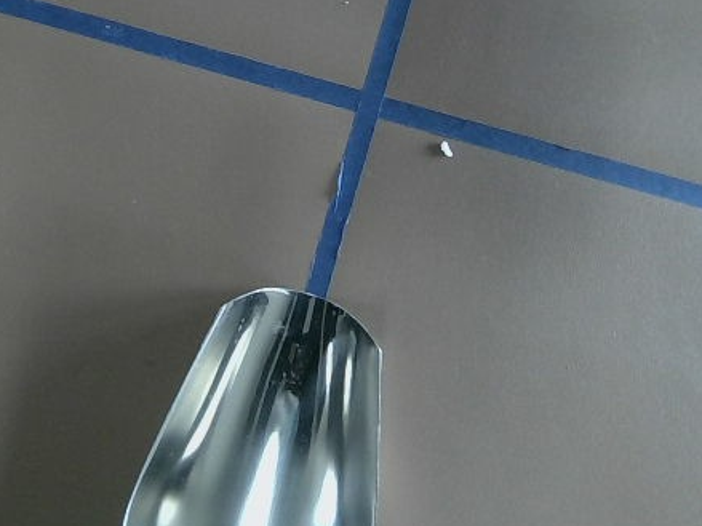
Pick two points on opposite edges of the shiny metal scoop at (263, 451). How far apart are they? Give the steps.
True size ≈ 9.2 cm
Edges: (153, 449), (376, 454)
Apparent size = sqrt((376 - 153)^2 + (454 - 449)^2) = 223 px
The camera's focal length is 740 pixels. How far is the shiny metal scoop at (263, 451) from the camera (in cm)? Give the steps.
Distance from the camera = focal length * true size / apparent size = 740 * 9.2 / 223 = 30.5 cm
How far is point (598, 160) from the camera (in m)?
0.33
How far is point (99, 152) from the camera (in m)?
0.33
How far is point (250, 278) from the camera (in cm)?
32.6
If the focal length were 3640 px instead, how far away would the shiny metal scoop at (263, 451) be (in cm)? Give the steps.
Distance from the camera = focal length * true size / apparent size = 3640 * 9.2 / 223 = 150.2 cm
